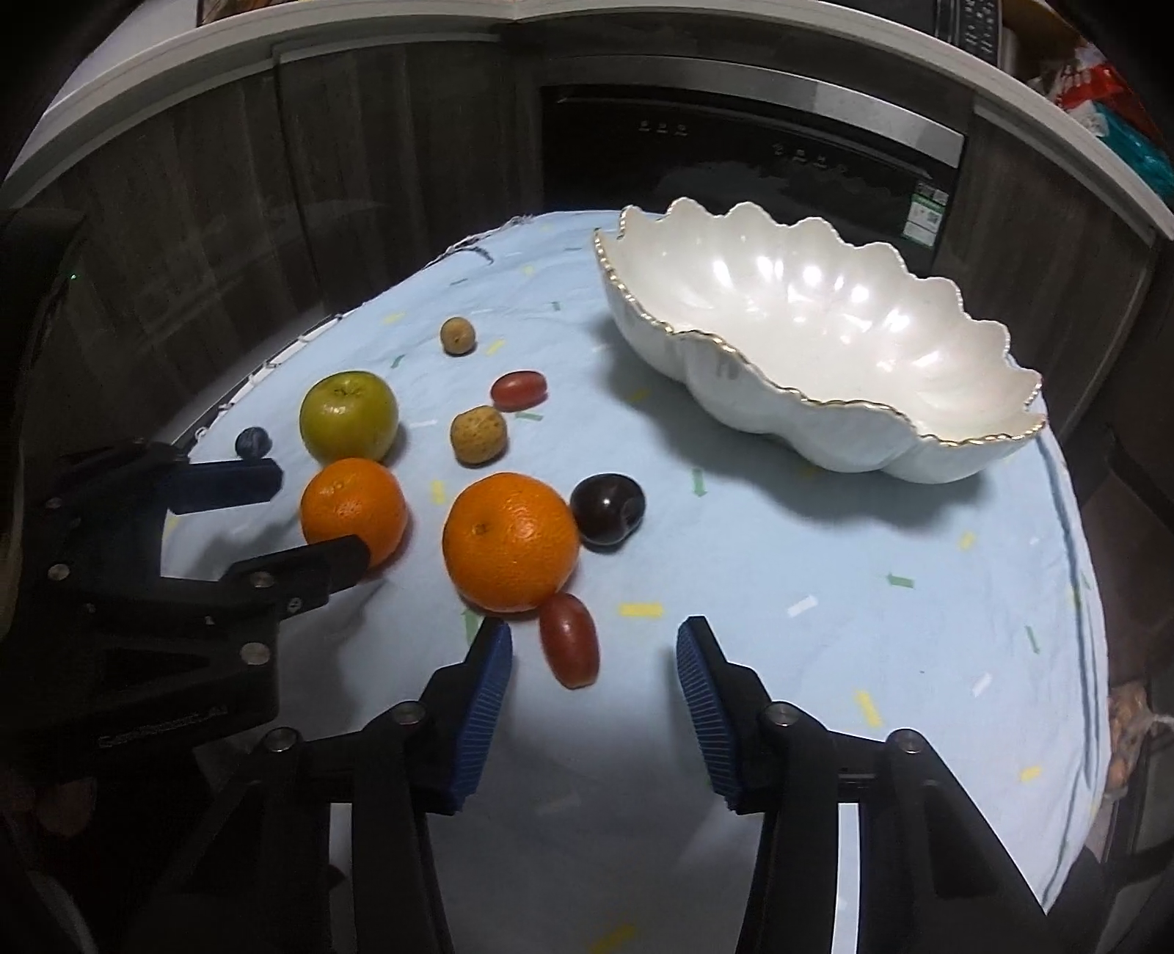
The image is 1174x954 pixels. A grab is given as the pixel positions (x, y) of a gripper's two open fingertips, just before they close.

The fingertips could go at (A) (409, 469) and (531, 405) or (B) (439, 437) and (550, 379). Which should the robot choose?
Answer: A

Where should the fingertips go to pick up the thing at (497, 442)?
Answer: [[425, 436], [544, 448]]

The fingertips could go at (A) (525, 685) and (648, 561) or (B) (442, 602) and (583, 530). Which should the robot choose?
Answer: B

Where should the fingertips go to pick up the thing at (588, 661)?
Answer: [[446, 662], [594, 496]]

